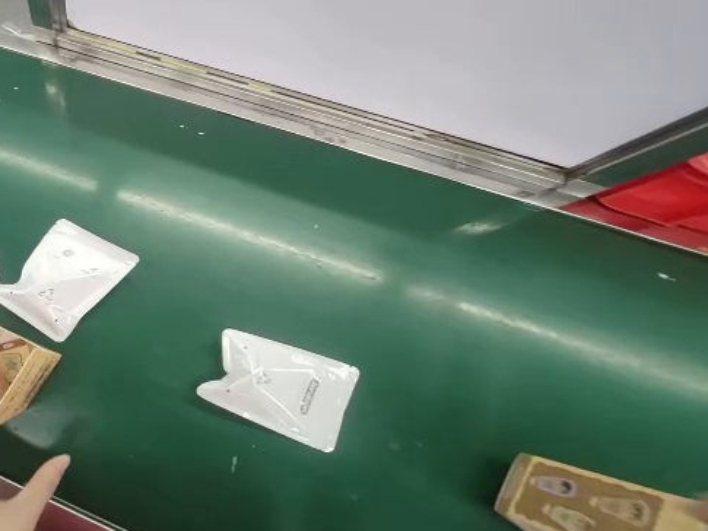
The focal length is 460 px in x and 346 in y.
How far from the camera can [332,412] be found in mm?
530

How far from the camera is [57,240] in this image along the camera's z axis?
417mm

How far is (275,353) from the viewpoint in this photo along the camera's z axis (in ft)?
1.634

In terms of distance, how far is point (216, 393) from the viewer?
0.465 m

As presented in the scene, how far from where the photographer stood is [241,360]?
47.6 centimetres

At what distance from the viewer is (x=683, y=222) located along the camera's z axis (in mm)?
886

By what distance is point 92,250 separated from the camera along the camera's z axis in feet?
1.425

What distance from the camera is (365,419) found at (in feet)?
1.803

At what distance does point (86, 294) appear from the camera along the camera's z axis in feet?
1.426
